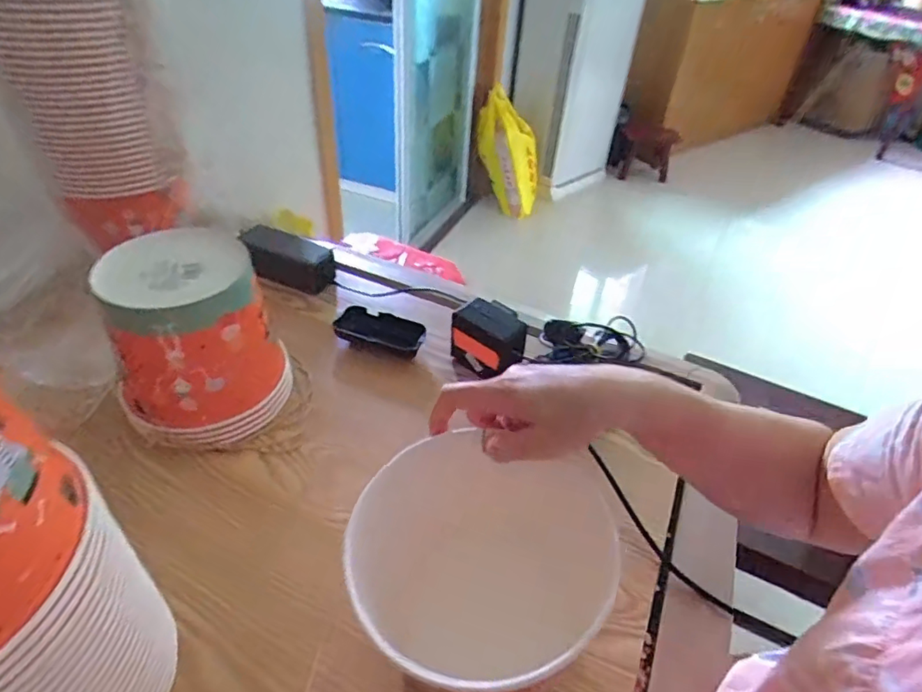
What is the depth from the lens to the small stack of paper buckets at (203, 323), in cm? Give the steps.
Edge pixels: (160, 230), (222, 448)
Actual size across the view: about 21.8 cm
Apparent size = sqrt((222 - 160)^2 + (448 - 230)^2) = 227 px
Focal length: about 550 px
Distance = focal length * actual size / apparent size = 550 * 21.8 / 227 = 52.8 cm
